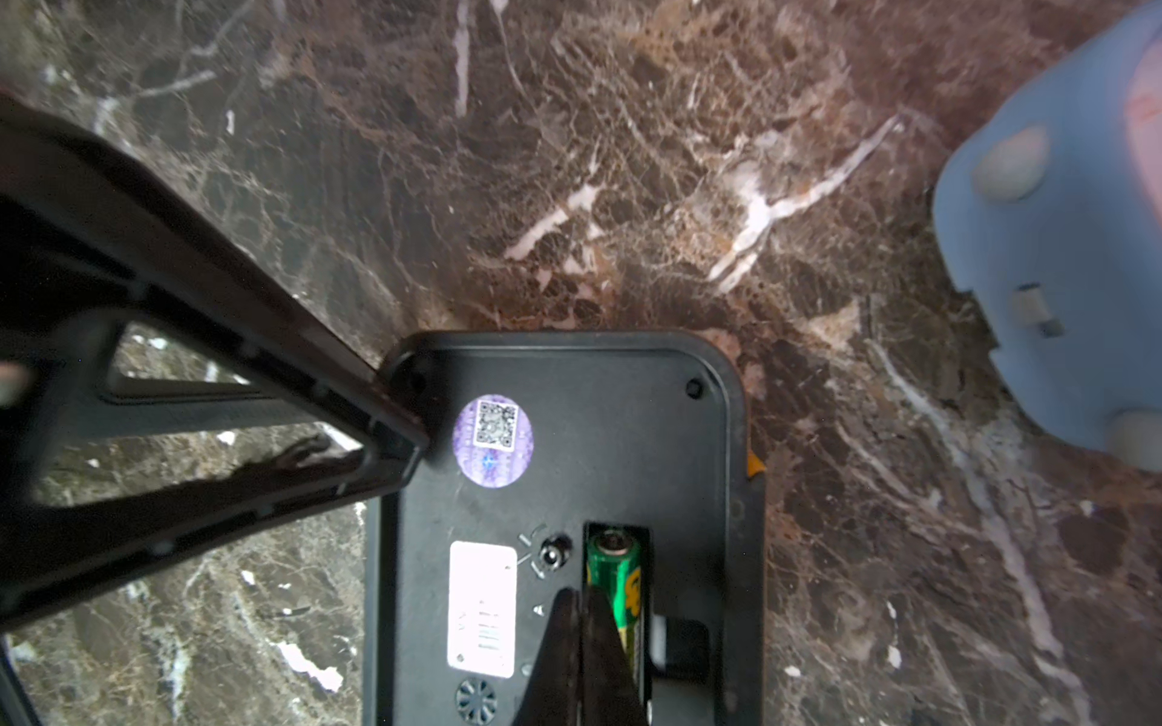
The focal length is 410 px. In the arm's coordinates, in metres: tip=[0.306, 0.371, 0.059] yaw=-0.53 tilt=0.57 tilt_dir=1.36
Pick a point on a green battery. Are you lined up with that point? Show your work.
Green battery: pixel (620, 565)
Spot straight below the gripper: (585, 588)
Offset right in the picture ≈ 0.010 m
Offset up in the picture ≈ 0.007 m
Picture right, in the arm's axes = (cos(yaw), sin(yaw)) = (cos(-0.53), sin(-0.53)) = (0.863, -0.506)
Picture up, in the arm's axes = (-sin(yaw), cos(yaw)) = (0.506, 0.863)
Move = offset right × picture right + offset up × picture up = 0.010 × (0.863, -0.506) + 0.007 × (0.506, 0.863) = (0.012, 0.001) m
New position = tip + move = (0.306, 0.371) + (0.012, 0.001) = (0.318, 0.372) m
Distance to move = √(0.012² + 0.001²) = 0.012 m
Lined up (within 0.02 m)? 0.012 < 0.02, so yes
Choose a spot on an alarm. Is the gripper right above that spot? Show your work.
Alarm: pixel (598, 428)
Spot straight below the gripper: (585, 588)
Offset right in the picture ≈ 0.003 m
Offset up in the picture ≈ 0.038 m
Picture right, in the arm's axes = (cos(yaw), sin(yaw)) = (cos(-0.53), sin(-0.53)) = (0.863, -0.506)
Picture up, in the arm's axes = (-sin(yaw), cos(yaw)) = (0.506, 0.863)
Move = offset right × picture right + offset up × picture up = 0.003 × (0.863, -0.506) + 0.038 × (0.506, 0.863) = (0.022, 0.031) m
New position = tip + move = (0.306, 0.371) + (0.022, 0.031) = (0.328, 0.402) m
Distance to move = √(0.022² + 0.031²) = 0.038 m
Lined up (within 0.02 m)? 0.038 ≥ 0.02, so no
